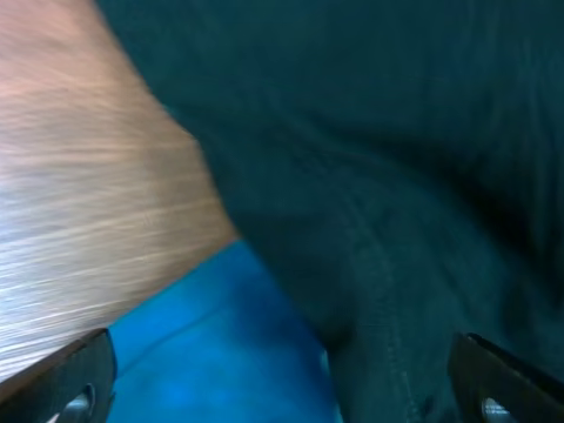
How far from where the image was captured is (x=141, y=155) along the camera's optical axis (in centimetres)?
16.3

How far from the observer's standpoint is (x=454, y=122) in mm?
173

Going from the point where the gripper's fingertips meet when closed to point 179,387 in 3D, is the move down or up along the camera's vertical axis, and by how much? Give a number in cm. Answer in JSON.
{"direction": "down", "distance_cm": 3.8}

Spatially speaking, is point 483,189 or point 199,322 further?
point 483,189

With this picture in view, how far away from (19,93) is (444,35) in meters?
0.183

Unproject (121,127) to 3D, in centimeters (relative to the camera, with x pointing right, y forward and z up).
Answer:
(-6.8, 16.2, 3.6)

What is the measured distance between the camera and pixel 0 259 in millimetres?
151

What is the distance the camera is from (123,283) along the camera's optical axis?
6.29 inches

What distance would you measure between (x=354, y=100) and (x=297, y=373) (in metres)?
0.124

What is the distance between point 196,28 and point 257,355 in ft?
0.466

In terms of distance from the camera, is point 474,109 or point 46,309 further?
point 474,109

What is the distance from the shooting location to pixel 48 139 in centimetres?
15.6

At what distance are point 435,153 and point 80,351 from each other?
16.0 cm

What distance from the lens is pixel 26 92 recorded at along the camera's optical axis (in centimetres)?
15.5

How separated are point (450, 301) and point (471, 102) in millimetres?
95

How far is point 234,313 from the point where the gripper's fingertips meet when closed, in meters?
0.074

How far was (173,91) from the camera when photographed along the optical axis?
161 mm

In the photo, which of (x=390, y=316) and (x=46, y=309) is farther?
(x=390, y=316)

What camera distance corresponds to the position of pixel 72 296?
155 millimetres

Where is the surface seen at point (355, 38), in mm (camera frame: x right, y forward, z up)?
(32, 166, 76)

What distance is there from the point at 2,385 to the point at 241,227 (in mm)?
107

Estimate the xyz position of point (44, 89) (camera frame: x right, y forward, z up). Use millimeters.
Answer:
(-97, 156, 50)

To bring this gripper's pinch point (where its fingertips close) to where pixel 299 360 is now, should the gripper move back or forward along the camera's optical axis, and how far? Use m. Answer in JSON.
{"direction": "forward", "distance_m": 0.075}

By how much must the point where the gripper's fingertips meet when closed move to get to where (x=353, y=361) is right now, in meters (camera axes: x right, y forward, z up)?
(0.030, 0.076, -0.033)

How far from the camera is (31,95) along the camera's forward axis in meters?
0.155
